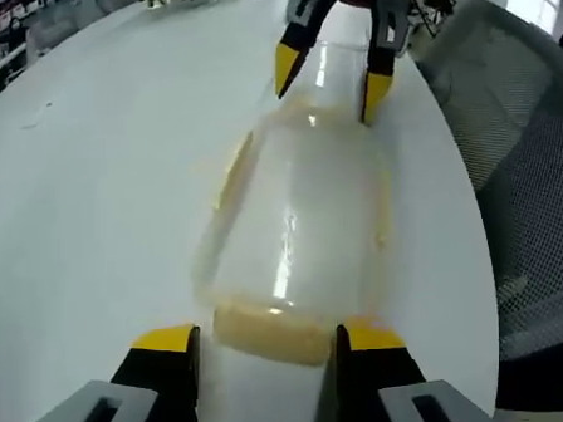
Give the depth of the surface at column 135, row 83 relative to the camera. That's 305 mm.
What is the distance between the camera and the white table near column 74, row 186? Roughly 198 mm from the viewpoint.
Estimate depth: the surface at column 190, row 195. I'd estimate 192 mm.
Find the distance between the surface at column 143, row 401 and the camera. Around 51 mm.
